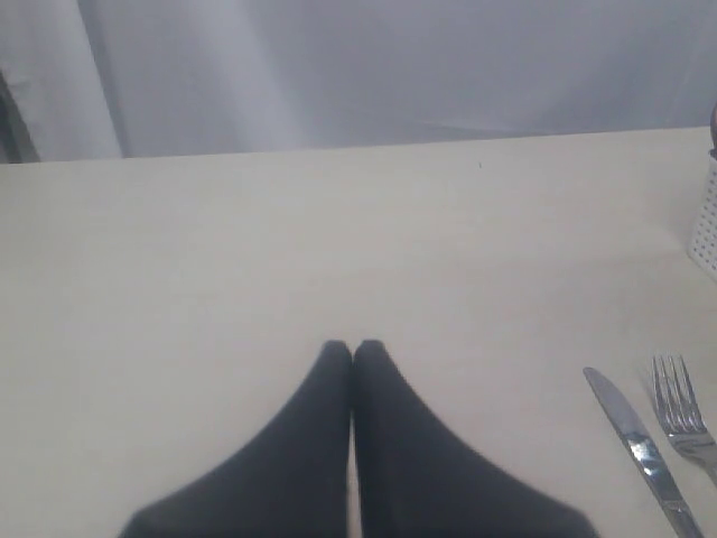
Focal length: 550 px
<question>Is the spot at [267, 196] nearer to the camera than the grey-white curtain located at [392, 67], or the other way round?</question>
<answer>The spot at [267, 196]</answer>
<question>Quick sanity check: the spot at [577, 297] more than 0.59 m out from the camera? Yes or no?</question>
<answer>No</answer>
<question>Where along the depth axis is the spot at [195, 105], counting from the camera? (Unit: metres)</question>
<answer>Approx. 0.752 m</answer>
